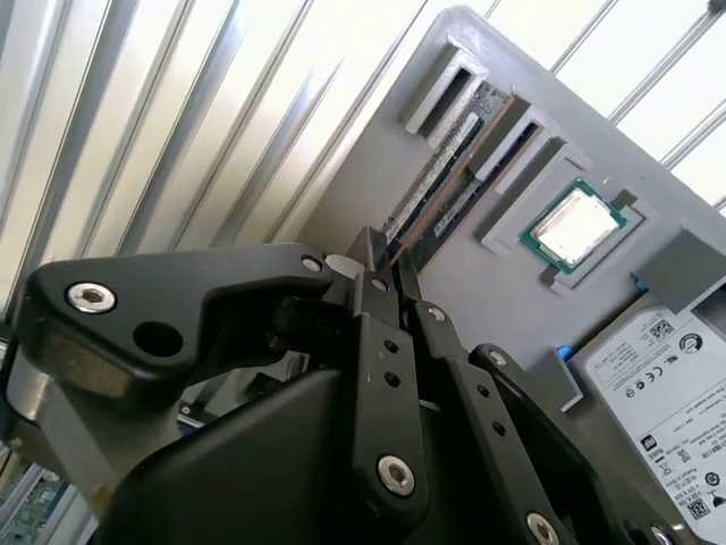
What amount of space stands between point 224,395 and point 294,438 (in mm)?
241

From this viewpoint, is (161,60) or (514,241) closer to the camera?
(161,60)

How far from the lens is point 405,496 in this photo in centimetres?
6.0

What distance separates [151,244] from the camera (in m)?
0.234

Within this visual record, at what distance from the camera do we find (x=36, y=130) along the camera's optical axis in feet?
0.675

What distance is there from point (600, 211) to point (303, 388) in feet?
0.596

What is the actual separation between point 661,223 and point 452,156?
0.149 m

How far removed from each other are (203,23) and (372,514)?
196mm

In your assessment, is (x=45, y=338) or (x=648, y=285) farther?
(x=648, y=285)

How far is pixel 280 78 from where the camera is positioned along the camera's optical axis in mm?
194

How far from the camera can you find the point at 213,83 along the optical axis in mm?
195

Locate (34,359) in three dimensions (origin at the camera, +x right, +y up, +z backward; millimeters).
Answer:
(-47, -12, -63)

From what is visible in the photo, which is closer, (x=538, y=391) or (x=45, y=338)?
(x=45, y=338)

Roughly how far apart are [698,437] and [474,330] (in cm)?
10.9

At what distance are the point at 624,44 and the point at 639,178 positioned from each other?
60mm

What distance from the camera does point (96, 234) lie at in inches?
9.12

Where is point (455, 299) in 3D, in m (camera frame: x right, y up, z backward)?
(0.051, -0.015, -0.244)

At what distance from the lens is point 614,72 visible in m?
0.193

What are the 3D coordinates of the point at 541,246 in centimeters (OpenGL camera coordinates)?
(8.7, 1.2, -21.6)

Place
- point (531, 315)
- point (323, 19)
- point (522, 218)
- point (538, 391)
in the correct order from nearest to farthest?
point (538, 391), point (323, 19), point (522, 218), point (531, 315)

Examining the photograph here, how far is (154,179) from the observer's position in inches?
8.53

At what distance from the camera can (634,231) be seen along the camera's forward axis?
213 mm

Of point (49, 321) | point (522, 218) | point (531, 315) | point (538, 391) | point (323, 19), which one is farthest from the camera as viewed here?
point (531, 315)
